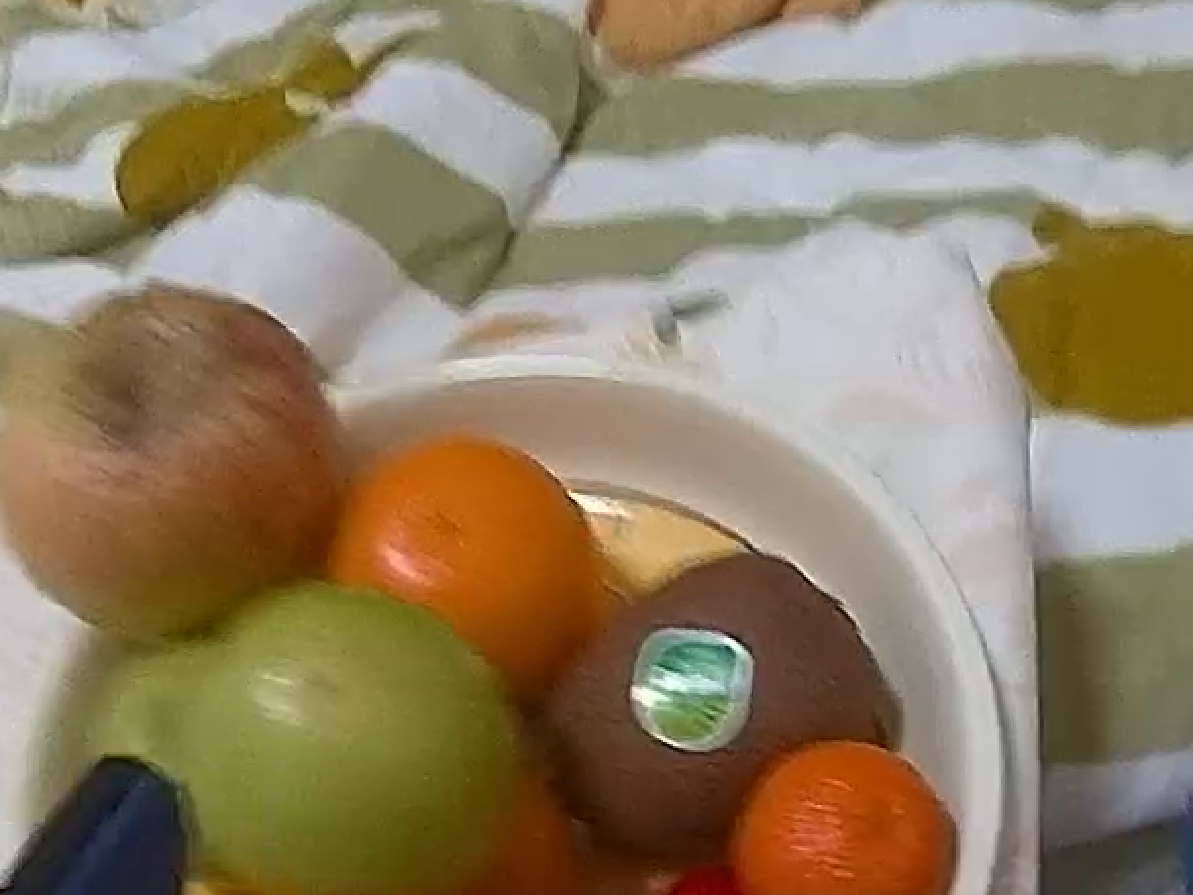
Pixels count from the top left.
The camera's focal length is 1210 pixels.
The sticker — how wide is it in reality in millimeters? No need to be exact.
21mm
